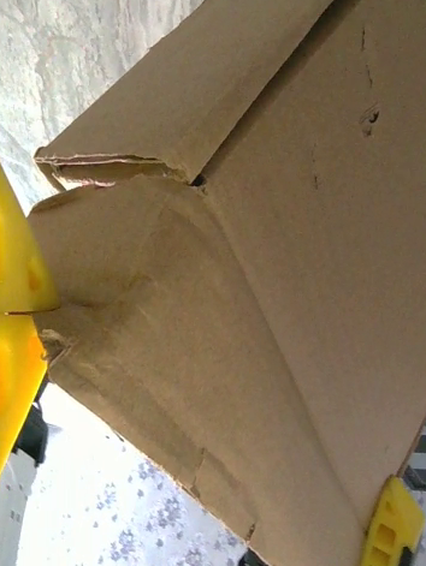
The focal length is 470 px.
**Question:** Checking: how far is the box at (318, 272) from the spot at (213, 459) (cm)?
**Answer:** 6.0 centimeters.

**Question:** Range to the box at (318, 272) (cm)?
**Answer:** 13.7 centimeters.

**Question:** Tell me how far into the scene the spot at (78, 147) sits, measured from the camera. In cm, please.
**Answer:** 11.8 centimeters.

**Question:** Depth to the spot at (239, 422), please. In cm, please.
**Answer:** 12.0 centimeters.

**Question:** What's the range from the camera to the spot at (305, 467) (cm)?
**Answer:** 16.0 centimeters.

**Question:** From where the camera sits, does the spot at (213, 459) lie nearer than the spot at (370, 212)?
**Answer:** Yes.

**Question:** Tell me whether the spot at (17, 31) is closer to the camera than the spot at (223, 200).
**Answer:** No.

